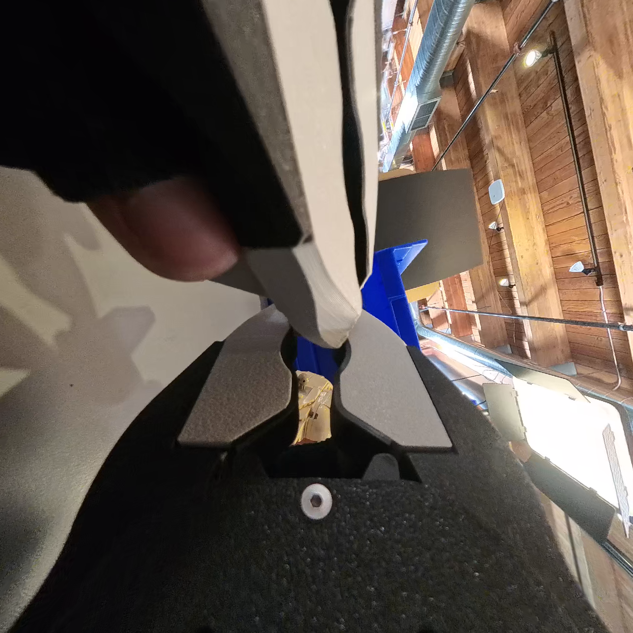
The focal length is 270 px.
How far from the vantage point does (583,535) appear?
3334 mm

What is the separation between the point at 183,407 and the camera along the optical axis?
7.1cm

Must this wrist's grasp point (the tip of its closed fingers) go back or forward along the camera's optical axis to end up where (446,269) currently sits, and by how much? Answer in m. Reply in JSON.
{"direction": "forward", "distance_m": 0.607}

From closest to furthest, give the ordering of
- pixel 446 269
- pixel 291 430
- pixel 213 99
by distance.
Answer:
pixel 213 99 < pixel 291 430 < pixel 446 269

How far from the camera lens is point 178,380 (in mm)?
79

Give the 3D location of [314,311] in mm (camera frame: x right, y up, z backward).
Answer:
(-1, 1, -64)

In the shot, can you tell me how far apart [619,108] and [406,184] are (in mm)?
2572

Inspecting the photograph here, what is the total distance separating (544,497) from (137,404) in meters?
6.419

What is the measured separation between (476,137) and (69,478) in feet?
17.757

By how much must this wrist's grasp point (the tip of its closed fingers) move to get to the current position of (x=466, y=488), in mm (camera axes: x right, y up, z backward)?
(32, -45, 88)

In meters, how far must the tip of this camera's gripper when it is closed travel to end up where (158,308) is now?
0.089

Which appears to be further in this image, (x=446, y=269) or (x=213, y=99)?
(x=446, y=269)

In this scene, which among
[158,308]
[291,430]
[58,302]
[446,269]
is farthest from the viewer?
[446,269]

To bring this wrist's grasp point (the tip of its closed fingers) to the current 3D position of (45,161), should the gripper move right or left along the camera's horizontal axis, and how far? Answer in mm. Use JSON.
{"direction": "left", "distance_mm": 40}

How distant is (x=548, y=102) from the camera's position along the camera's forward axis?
272.3cm

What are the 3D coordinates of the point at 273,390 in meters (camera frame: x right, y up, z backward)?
(-0.013, -0.021, -0.077)

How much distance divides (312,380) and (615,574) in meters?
5.655

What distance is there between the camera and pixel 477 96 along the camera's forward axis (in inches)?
126.22

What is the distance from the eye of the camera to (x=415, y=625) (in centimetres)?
3.7

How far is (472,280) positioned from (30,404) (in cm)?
519.6

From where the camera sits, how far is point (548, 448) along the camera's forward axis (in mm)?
669

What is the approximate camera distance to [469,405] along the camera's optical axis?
7.4 cm

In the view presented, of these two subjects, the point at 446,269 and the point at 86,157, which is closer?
the point at 86,157

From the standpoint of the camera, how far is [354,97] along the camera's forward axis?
2.52 inches

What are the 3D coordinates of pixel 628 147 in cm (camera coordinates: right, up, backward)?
(225.9, 122.4, -192.1)

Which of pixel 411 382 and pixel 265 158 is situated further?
pixel 411 382

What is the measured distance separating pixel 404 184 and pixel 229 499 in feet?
2.552
